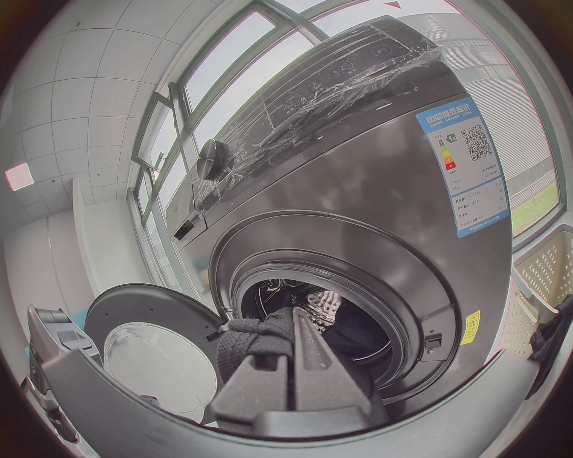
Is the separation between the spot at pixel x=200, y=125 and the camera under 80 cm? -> No
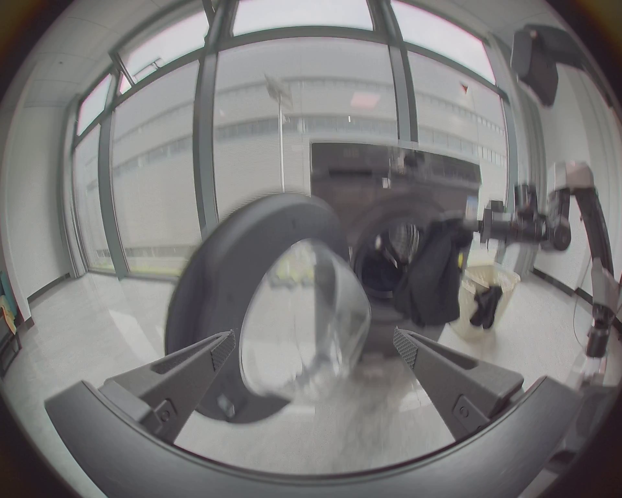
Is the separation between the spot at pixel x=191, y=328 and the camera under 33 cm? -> Yes
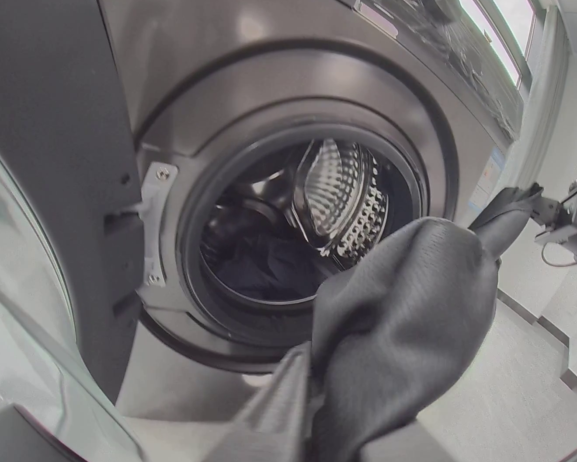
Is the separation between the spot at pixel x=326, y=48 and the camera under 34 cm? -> Yes
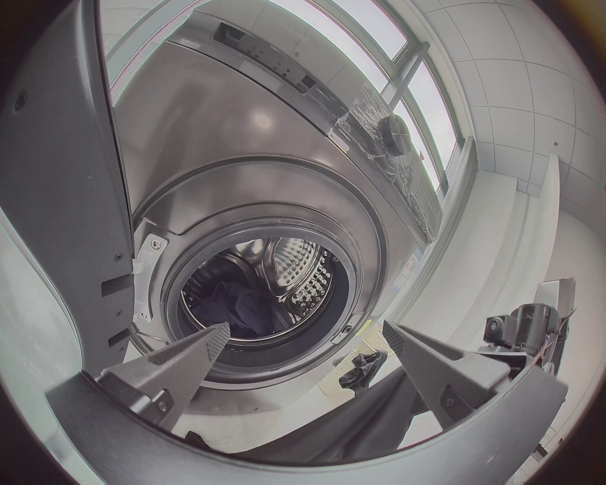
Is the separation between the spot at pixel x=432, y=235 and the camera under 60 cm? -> Yes
